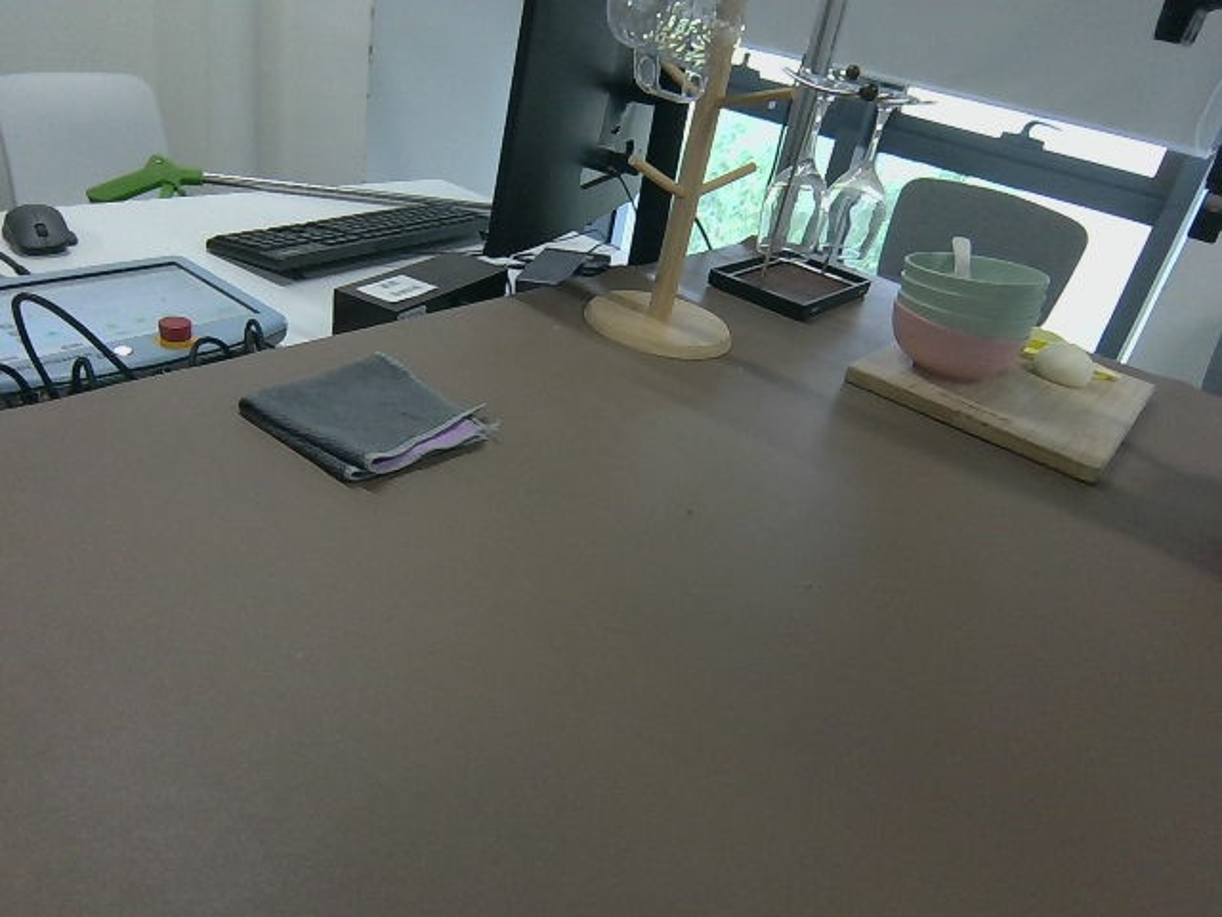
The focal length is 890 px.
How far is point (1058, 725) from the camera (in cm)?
47.0
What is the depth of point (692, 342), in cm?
84.0
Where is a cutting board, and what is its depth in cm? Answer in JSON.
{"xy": [1066, 428], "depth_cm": 81.2}
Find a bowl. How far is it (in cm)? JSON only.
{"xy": [951, 354], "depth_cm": 83.3}
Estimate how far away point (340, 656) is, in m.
0.417
